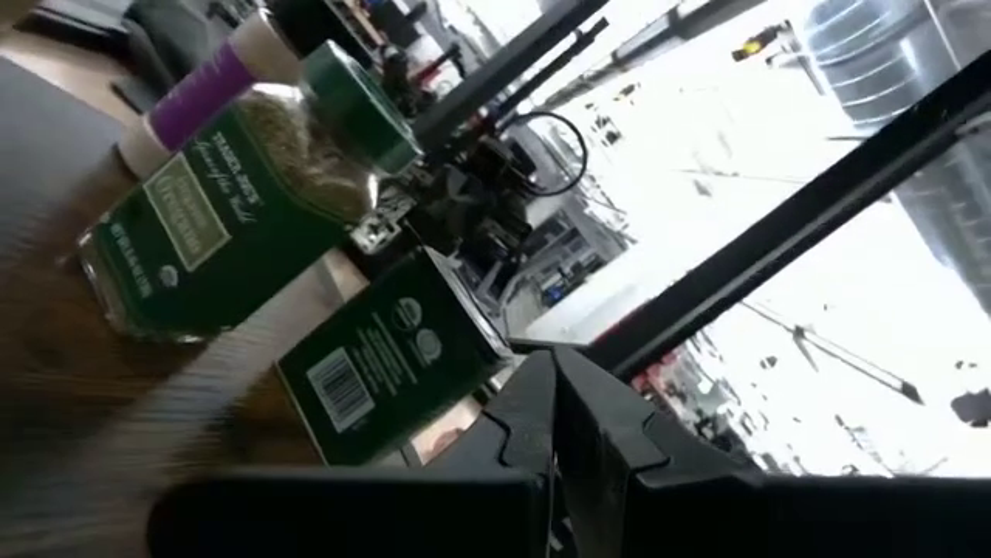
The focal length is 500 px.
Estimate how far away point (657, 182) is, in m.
4.54
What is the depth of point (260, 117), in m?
0.15
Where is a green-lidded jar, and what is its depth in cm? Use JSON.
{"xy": [233, 202], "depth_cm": 14.7}
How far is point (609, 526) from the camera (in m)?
0.06
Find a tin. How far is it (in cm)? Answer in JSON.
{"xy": [394, 360], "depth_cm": 19.5}
